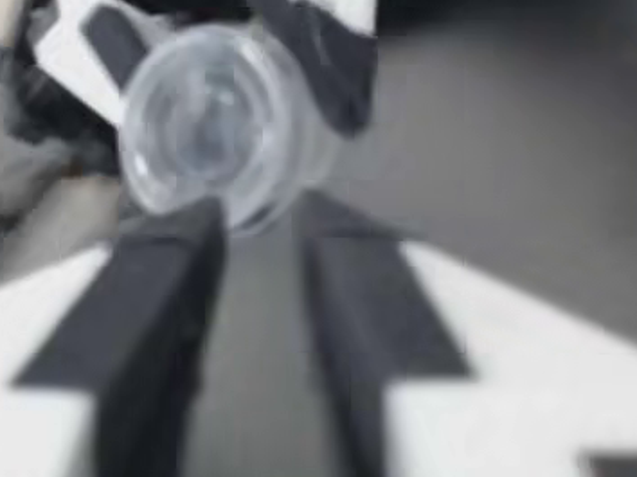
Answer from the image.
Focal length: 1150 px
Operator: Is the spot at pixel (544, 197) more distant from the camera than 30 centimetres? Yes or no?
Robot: yes
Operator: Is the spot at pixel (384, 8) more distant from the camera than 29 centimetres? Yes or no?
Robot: yes
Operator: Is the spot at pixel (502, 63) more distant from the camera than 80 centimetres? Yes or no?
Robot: no
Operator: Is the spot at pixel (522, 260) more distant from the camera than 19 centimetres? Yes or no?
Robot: yes
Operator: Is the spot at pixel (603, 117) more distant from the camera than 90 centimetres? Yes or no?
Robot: no
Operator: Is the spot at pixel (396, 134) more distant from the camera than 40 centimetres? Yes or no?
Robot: yes
